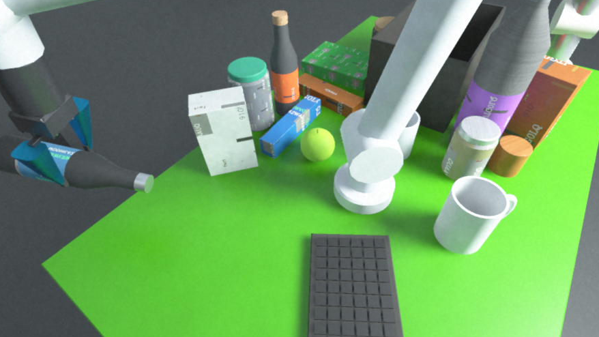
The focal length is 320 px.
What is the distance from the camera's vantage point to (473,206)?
538 mm

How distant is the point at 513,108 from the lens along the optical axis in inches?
22.58

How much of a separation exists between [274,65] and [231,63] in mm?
90

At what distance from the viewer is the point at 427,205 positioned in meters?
0.59

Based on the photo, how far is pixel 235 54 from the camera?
2.54 metres

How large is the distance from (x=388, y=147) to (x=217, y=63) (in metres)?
2.26

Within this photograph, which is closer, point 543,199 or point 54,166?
point 54,166

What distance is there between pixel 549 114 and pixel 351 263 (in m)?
0.48

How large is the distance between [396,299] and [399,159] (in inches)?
8.07

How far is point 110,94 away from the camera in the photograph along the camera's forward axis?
7.336 ft

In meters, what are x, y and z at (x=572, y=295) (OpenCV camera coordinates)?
(1.020, 0.472, 1.202)

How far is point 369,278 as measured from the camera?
48.6cm

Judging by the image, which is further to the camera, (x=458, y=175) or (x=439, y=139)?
(x=439, y=139)

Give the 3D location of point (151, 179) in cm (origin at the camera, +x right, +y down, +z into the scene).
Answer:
(-24.0, 1.7, 52.4)

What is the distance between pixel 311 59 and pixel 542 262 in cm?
68.8

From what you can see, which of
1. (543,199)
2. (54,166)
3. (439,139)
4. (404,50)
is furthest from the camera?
(439,139)

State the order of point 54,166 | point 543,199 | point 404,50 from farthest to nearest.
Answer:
point 543,199
point 54,166
point 404,50

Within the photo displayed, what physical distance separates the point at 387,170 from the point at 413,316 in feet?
0.71

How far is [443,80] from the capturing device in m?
0.64

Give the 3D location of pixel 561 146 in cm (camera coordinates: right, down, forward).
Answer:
(55.2, -4.7, 67.7)

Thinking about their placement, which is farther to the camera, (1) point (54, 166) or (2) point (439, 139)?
(2) point (439, 139)

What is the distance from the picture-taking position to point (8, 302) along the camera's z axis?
1279mm

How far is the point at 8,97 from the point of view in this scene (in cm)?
37.6
